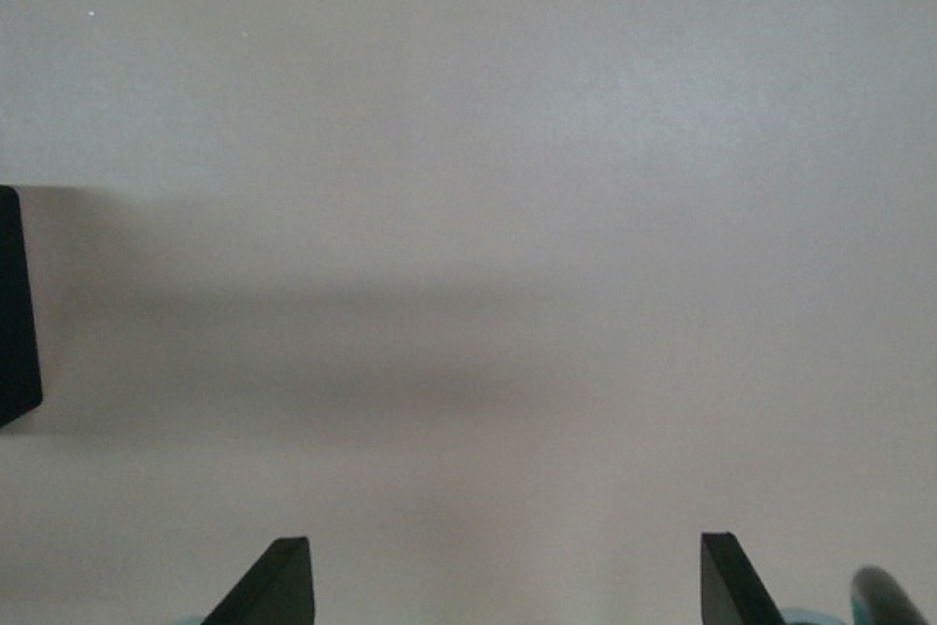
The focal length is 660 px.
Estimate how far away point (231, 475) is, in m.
0.689
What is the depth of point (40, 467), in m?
0.689
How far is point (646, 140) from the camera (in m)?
0.624
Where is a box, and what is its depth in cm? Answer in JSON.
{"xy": [16, 304], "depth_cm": 62.7}
